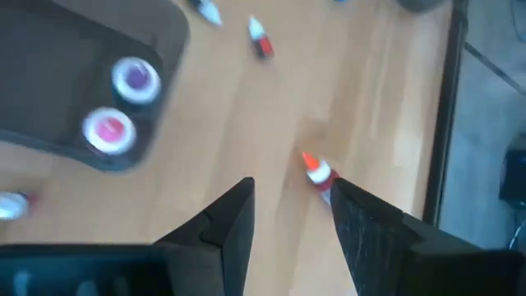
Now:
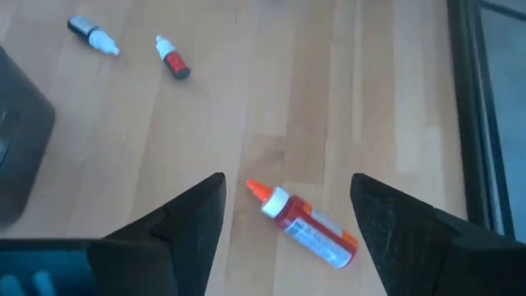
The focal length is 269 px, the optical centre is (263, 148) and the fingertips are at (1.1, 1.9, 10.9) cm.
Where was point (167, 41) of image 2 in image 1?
[259, 24]
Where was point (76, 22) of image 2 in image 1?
out of view
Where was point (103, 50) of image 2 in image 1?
[210, 19]
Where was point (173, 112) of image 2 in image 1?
[254, 86]
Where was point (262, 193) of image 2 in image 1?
[312, 163]
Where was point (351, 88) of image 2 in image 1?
[374, 94]
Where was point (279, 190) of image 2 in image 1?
[324, 163]
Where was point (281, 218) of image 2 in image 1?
[320, 184]
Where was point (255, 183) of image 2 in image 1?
[307, 154]
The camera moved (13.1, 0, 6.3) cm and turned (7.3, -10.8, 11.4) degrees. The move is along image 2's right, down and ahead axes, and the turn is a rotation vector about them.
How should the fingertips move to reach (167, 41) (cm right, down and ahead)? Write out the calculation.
Same point in image 1: (259, 24)
Lens distortion: small
Without the rotation = (259, 24) rotated by (-7.3, 10.8, -11.4) degrees = (289, 61)
Disparity in x = 289 - 167 = 122 px
Pixels from centre = 289 - 263 = 26 px
Depth = (focal length × move right - pixels from centre × move ahead) / disparity = (269 × 13.1 - 26 × 6.3) / 122 = (3523.9 - 163.8) / 122 = 3360.1 / 122 = 27.5 cm
Right of the camera = (x - centre x) × depth / focal length = (167 - 263) × 27.5 / 269 = -9.8 cm
Down from the camera = (y - centre y) × depth / focal length = (41 - 148) × 27.5 / 269 = -10.9 cm
Offset = (right, down, depth) - fingertips = (-9.8, -10.9, 27.5) - (1.1, 1.9, 10.9) = (-10.9, -12.8, 16.6) cm
Is that point where the fingertips would close? no
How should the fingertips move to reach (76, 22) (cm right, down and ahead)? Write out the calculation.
Same point in image 1: out of view, so can't triangulate
Depth by eye ≈ 24.9 cm
Right of the camera ≈ -17.6 cm
Down from the camera ≈ -11.8 cm
Offset = (right, down, depth) - fingertips = (-17.6, -11.8, 24.9) - (1.1, 1.9, 10.9) = (-18.7, -13.7, 14.0) cm
Is that point where the fingertips would close? no
